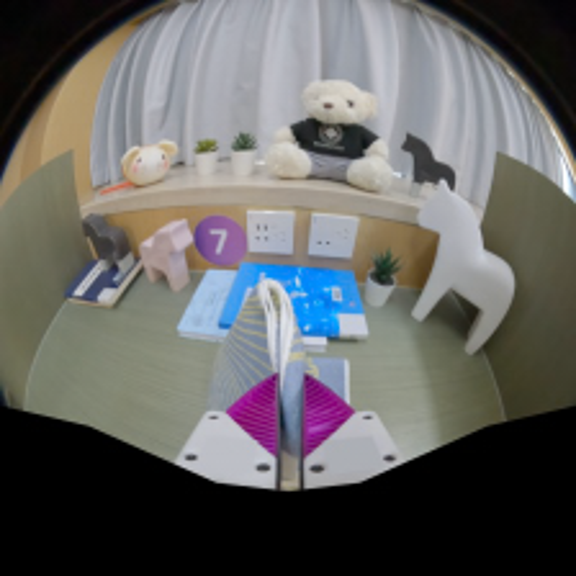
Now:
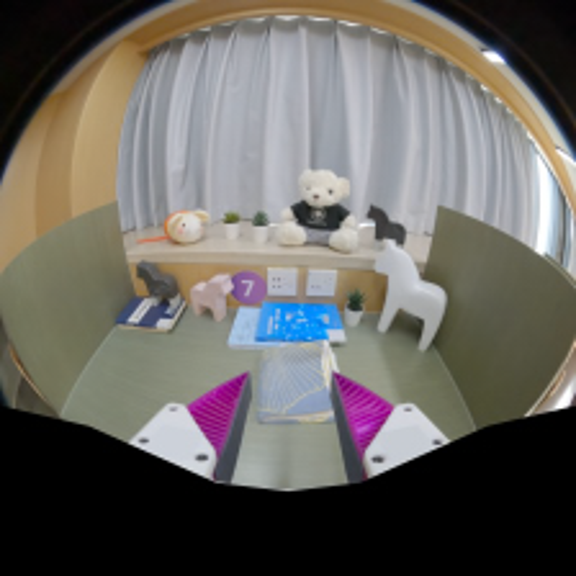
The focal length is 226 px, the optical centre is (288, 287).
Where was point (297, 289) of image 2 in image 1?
[293, 244]
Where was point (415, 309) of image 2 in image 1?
[471, 292]
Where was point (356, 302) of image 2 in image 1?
[385, 270]
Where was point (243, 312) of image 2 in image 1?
[210, 278]
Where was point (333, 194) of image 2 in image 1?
[354, 107]
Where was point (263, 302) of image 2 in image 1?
[242, 262]
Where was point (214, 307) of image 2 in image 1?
[168, 270]
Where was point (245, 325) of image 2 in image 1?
[209, 299]
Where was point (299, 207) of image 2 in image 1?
[303, 126]
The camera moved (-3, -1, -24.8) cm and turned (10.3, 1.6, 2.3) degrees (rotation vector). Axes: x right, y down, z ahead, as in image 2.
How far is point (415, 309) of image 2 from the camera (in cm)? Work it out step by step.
In image 1: (471, 292)
Lens distortion: too large to triangulate
Depth ≈ 53.6 cm
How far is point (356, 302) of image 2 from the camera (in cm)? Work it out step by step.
In image 1: (385, 270)
Lens distortion: too large to triangulate
Depth ≈ 65.3 cm
